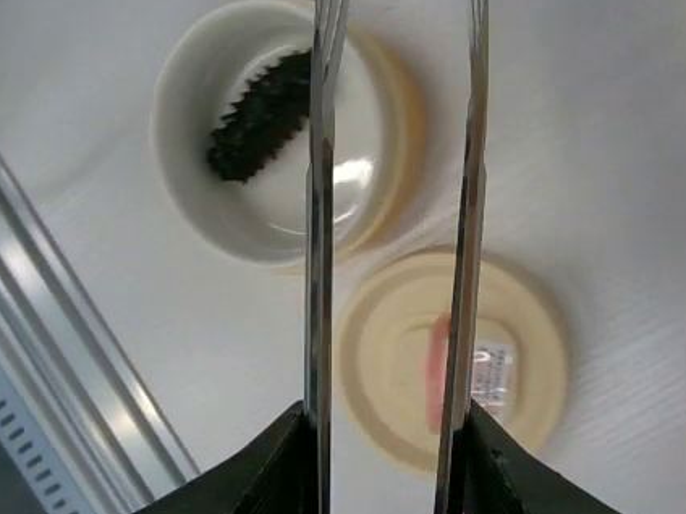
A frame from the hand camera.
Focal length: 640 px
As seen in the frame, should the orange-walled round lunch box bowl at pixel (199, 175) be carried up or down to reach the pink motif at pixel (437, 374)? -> Down
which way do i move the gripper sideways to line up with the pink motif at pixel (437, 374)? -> Right
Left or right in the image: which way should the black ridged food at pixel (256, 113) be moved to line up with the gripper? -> Right
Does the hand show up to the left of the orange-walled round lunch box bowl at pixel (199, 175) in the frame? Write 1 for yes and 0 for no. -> 0
